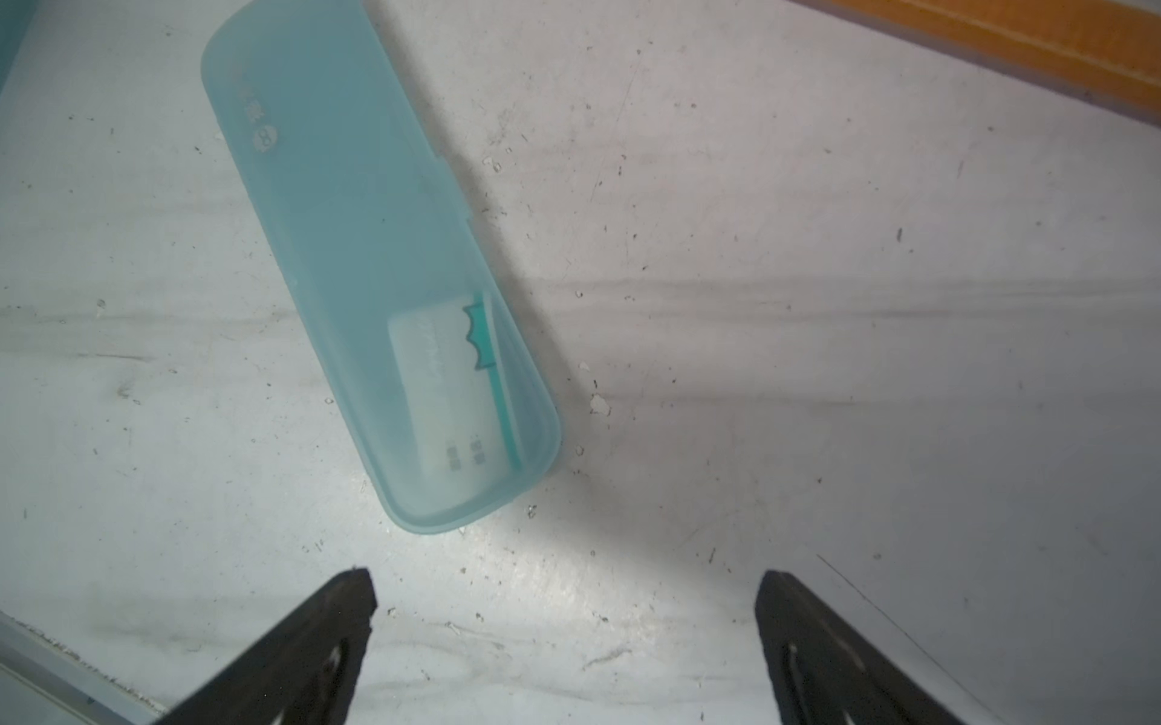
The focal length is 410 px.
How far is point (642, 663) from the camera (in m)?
0.154
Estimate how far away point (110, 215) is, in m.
0.182
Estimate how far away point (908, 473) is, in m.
0.148
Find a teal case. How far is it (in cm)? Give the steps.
Location: (441, 394)
Opposite edges: (290, 292), (469, 214)
Span in pixels = sqrt((469 - 290)^2 + (292 - 214)^2) = 195 px
Physical span ≈ 7.9 cm
Depth = focal length * physical span / span in pixels = 410 * 7.9 / 195 = 16.6 cm
